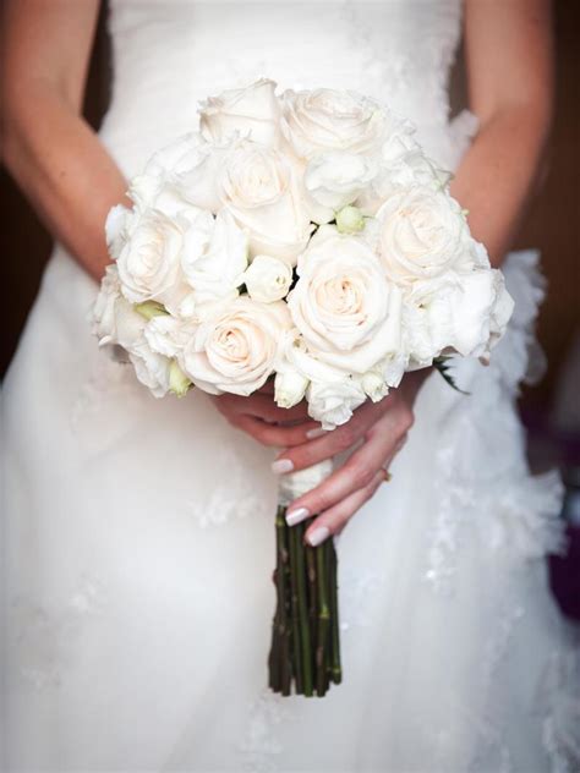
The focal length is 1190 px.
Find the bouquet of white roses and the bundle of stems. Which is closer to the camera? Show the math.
Bouquet of white roses: at (294, 290), depth ≈ 62.8 cm
Bundle of stems: at (305, 615), depth ≈ 72.5 cm
Compare the depths: 62.8 < 72.5
Closer to the camera: bouquet of white roses
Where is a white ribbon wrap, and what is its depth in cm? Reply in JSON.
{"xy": [302, 481], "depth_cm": 73.4}
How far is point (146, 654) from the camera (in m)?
0.765
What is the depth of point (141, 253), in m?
0.645
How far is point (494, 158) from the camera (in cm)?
82.2
